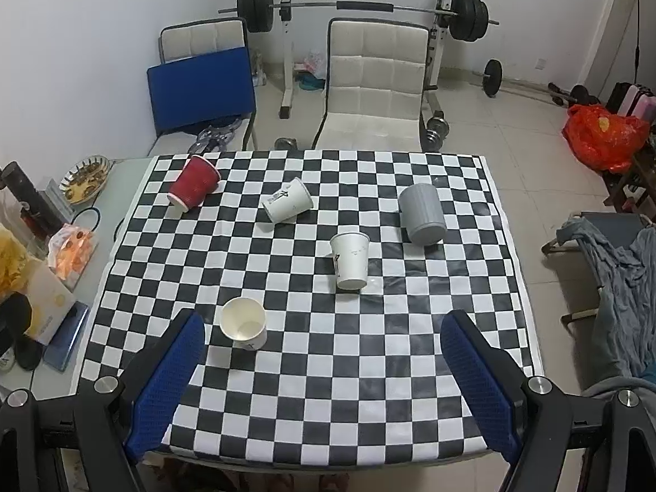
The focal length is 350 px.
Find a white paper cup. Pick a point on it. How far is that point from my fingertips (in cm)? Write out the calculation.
Where the fingertips would meet: at (324, 314), depth ≈ 12.9 cm
White paper cup: at (350, 258), depth ≈ 59.8 cm
Forward = object depth − fingertip depth = 59.8 − 12.9 = 46.9 cm
Right of the fingertips ≈ 5.0 cm
Down from the fingertips ≈ 3.2 cm
Straight-line distance = √(forward² + right² + down²) = √(46.9² + 5.0² + 3.2²) = 47.3 cm
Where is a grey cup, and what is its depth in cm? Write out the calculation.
Position in the image: (421, 214)
Edge pixels: (413, 184), (428, 245)
Apparent size = √((428 − 413)² + (245 − 184)²) = 63 px
Physical size ≈ 12.6 cm
Distance from the camera = focal length × physical size / apparent size = 350 × 12.6 / 63 = 70.0 cm
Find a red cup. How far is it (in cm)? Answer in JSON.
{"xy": [193, 181], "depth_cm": 71.5}
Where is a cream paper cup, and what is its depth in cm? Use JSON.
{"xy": [242, 322], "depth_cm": 51.5}
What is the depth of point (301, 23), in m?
2.088
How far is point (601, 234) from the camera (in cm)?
119.8
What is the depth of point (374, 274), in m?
0.643
